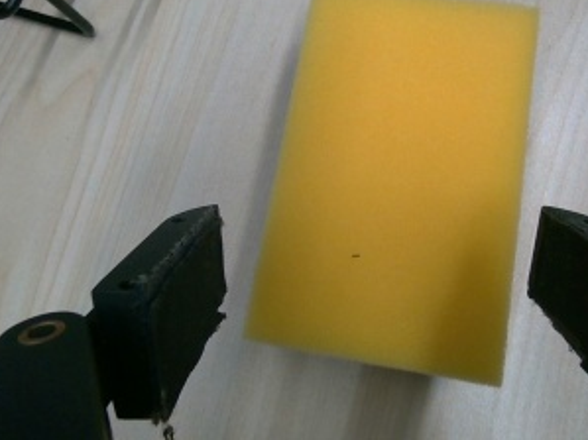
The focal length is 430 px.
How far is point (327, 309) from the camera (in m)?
0.115
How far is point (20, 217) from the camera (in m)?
0.157
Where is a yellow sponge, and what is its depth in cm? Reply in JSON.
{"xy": [388, 258], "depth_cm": 11.7}
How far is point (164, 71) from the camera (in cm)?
16.5
